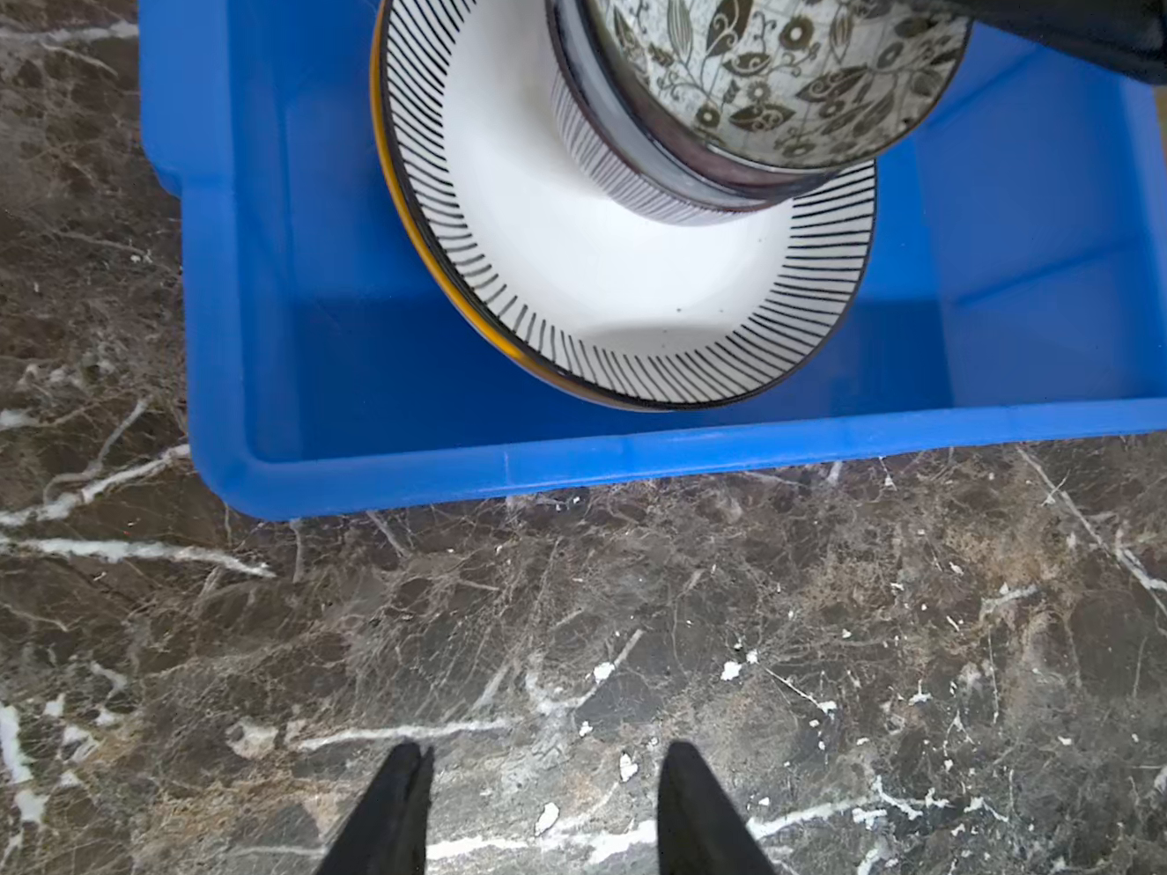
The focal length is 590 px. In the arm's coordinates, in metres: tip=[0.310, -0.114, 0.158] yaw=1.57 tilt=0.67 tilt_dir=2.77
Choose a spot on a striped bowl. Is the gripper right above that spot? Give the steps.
Striped bowl: pixel (605, 158)
Where the gripper would land: (431, 639)
Error right in the picture ≈ 0.039 m
Error up in the picture ≈ 0.145 m
Picture right, in the arm's axes = (cos(yaw), sin(yaw)) = (cos(1.57), sin(1.57)) = (0.001, 1.000)
Picture up, in the arm's axes = (-sin(yaw), cos(yaw)) = (-1.000, 0.001)
Move = error right * picture right + error up * picture up = 0.039 * (0.001, 1.000) + 0.145 * (-1.000, 0.001) = (-0.145, 0.039) m
Target = tip + move = (0.310, -0.114) + (-0.145, 0.039) = (0.165, -0.075) m
Length of the move = sqrt((-0.145)^2 + 0.039^2) = 0.150 m
Lined up (within 0.02 m)? 0.150 >= 0.02, so no
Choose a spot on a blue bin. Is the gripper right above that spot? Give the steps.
Blue bin: pixel (618, 463)
Where the gripper would land: (431, 639)
Error right in the picture ≈ 0.038 m
Error up in the picture ≈ 0.055 m
Picture right, in the arm's axes = (cos(yaw), sin(yaw)) = (cos(1.57), sin(1.57)) = (0.001, 1.000)
Picture up, in the arm's axes = (-sin(yaw), cos(yaw)) = (-1.000, 0.001)
Move = error right * picture right + error up * picture up = 0.038 * (0.001, 1.000) + 0.055 * (-1.000, 0.001) = (-0.055, 0.038) m
Target = tip + move = (0.310, -0.114) + (-0.055, 0.038) = (0.255, -0.076) m
Length of the move = sqrt((-0.055)^2 + 0.038^2) = 0.067 m
Lined up (within 0.02 m)? 0.067 >= 0.02, so no
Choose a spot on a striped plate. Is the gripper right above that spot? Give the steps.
Striped plate: pixel (618, 353)
Where the gripper would land: (431, 639)
Error right in the picture ≈ 0.063 m
Error up in the picture ≈ 0.102 m
Picture right, in the arm's axes = (cos(yaw), sin(yaw)) = (cos(1.57), sin(1.57)) = (0.001, 1.000)
Picture up, in the arm's axes = (-sin(yaw), cos(yaw)) = (-1.000, 0.001)
Move = error right * picture right + error up * picture up = 0.063 * (0.001, 1.000) + 0.102 * (-1.000, 0.001) = (-0.102, 0.063) m
Target = tip + move = (0.310, -0.114) + (-0.102, 0.063) = (0.208, -0.051) m
Length of the move = sqrt((-0.102)^2 + 0.063^2) = 0.120 m
Lined up (within 0.02 m)? 0.120 >= 0.02, so no
